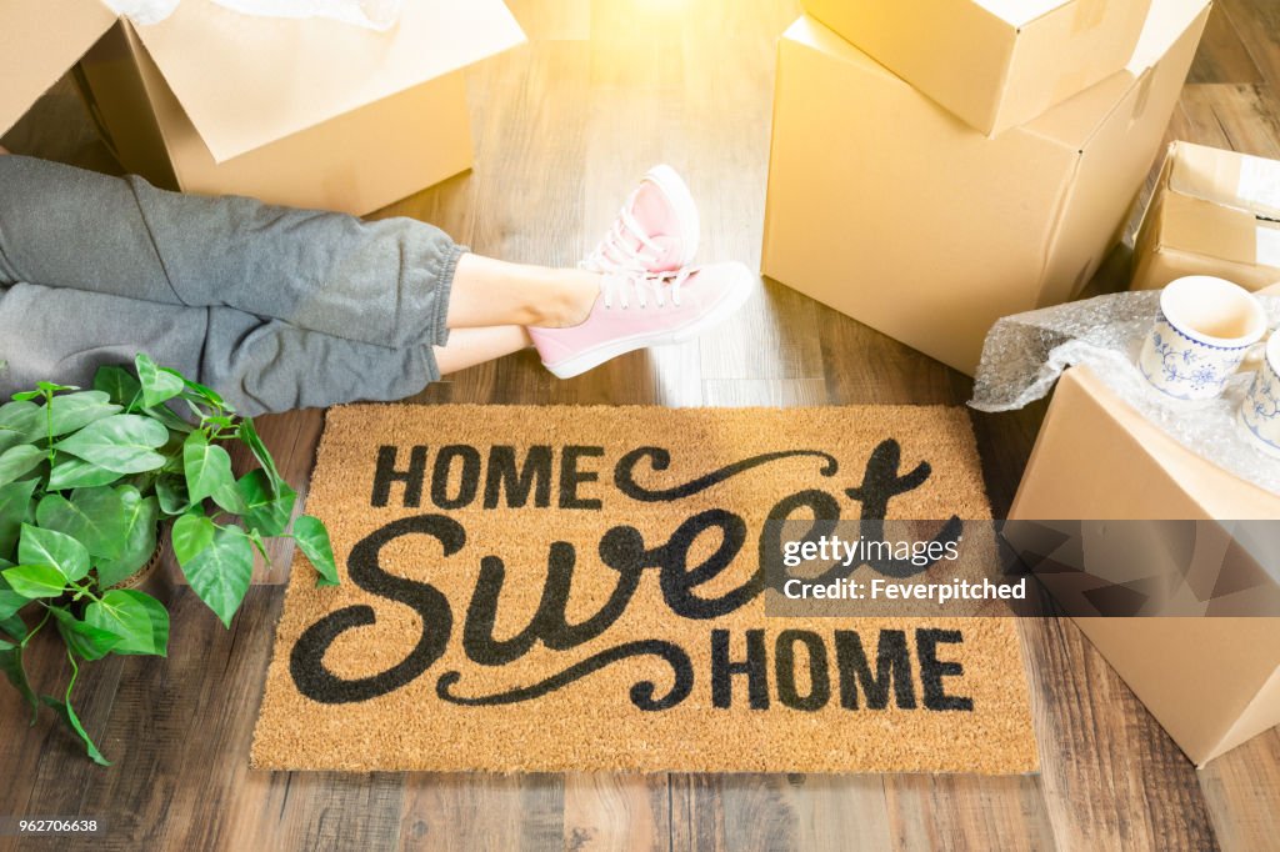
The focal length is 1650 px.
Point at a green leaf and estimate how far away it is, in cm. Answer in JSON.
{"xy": [119, 442], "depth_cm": 150.3}
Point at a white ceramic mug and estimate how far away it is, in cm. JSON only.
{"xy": [1201, 336], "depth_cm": 145.7}
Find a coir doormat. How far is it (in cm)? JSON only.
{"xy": [624, 597], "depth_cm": 165.8}
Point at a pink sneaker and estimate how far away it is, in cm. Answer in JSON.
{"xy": [646, 315], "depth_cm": 176.3}
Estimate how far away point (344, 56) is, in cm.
171.4
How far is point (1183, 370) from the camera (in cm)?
148.0
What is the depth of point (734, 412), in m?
1.824
